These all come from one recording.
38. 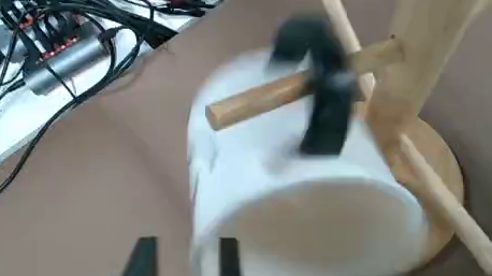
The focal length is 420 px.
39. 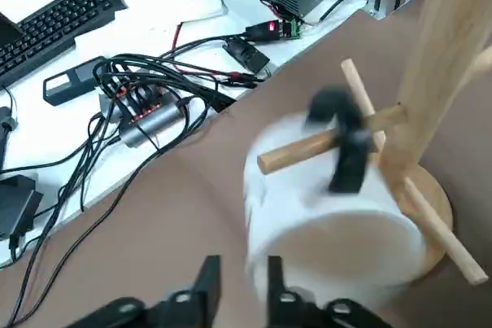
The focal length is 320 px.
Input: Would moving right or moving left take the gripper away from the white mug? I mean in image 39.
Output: left
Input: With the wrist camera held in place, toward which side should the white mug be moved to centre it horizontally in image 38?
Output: left
